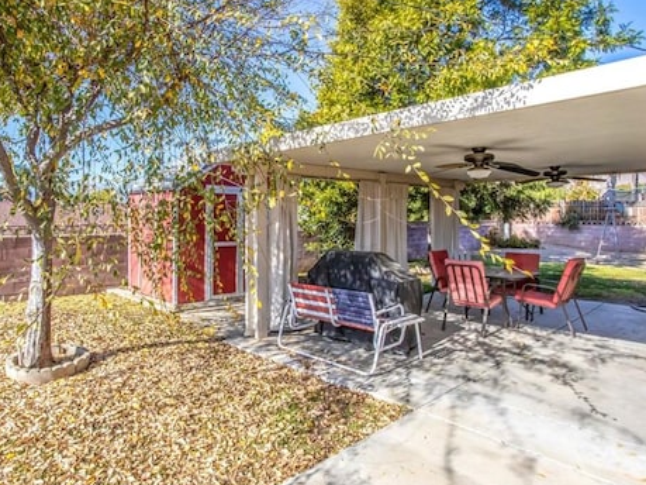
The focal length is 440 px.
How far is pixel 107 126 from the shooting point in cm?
338

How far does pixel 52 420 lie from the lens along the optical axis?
3.27 m

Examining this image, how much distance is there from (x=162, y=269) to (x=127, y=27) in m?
1.70

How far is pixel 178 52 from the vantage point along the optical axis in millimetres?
2946

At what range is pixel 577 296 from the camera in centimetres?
894

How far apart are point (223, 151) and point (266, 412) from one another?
2.29m

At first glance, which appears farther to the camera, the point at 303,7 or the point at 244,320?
the point at 244,320

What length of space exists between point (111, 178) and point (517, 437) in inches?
139

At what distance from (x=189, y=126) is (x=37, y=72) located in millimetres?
1133

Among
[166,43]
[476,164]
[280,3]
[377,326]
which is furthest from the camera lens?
[476,164]

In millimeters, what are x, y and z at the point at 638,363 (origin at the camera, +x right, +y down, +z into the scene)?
(3342, 1278, 5041)

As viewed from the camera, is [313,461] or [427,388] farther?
[427,388]

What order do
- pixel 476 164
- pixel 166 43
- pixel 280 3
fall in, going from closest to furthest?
pixel 166 43 < pixel 280 3 < pixel 476 164

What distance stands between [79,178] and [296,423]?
2.39 metres

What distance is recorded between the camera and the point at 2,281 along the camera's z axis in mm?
1912

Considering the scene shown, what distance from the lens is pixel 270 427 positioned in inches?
131

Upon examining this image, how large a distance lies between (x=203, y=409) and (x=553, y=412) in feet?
9.29

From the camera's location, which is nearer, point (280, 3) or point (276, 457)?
point (276, 457)

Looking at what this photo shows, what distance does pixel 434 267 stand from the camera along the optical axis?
744 cm

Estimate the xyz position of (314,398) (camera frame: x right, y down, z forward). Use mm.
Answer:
(-85, 1346, 3867)

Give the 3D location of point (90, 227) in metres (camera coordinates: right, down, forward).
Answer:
(-1.14, -0.07, 2.06)

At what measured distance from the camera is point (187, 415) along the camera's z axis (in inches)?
137

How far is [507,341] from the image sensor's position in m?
5.75
